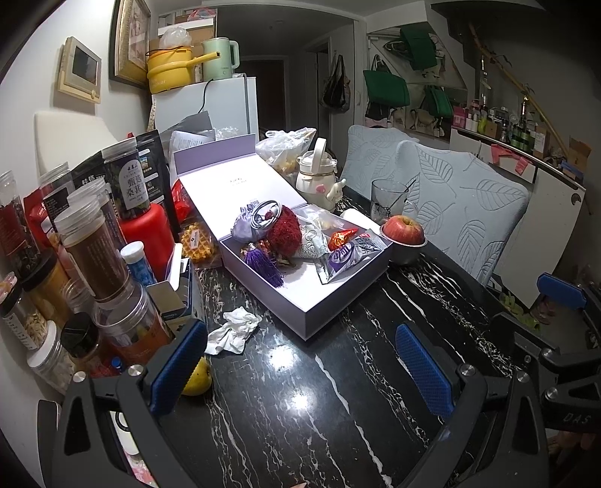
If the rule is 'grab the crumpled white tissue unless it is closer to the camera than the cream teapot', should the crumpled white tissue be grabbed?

no

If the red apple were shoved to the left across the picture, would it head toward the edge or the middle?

the middle

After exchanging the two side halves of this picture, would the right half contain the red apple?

no

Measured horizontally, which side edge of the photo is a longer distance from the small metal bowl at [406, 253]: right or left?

left

